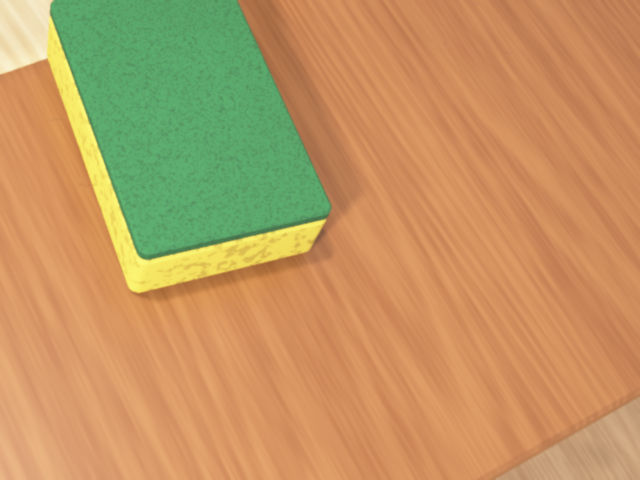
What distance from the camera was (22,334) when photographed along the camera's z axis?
13.09 inches

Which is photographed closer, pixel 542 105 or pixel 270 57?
pixel 270 57

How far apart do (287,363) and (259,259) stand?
40mm

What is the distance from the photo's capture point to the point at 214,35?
378 millimetres

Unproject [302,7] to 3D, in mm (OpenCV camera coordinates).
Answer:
(-8, -103, 441)

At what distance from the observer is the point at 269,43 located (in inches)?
16.76

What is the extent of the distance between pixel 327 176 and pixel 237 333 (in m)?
0.081

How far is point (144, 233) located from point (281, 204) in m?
0.050

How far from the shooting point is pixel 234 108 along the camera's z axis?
0.364 metres

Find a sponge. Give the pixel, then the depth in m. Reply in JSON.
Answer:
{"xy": [183, 137], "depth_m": 0.351}

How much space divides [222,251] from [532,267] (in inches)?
5.29

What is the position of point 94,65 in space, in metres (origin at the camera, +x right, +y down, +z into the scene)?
(-0.081, -0.062, 0.356)

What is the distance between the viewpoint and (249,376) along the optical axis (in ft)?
1.140

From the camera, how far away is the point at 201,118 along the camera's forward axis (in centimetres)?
35.7

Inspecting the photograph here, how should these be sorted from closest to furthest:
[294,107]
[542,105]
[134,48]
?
[134,48] → [294,107] → [542,105]

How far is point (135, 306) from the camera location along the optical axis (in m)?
0.349

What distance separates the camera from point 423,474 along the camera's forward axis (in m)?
0.347
